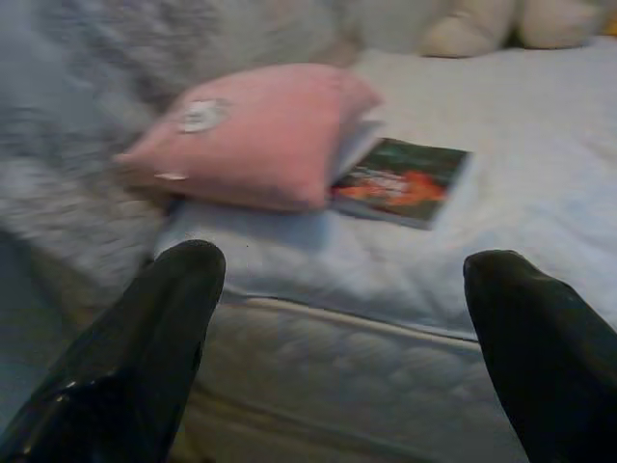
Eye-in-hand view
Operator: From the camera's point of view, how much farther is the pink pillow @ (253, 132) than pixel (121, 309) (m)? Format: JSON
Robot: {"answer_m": 0.399}
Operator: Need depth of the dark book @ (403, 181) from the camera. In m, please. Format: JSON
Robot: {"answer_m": 0.518}
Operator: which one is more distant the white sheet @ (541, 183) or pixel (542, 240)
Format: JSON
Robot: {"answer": "white sheet @ (541, 183)"}
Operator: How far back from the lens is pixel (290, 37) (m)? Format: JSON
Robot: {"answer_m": 1.013}
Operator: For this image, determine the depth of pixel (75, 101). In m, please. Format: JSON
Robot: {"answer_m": 0.483}
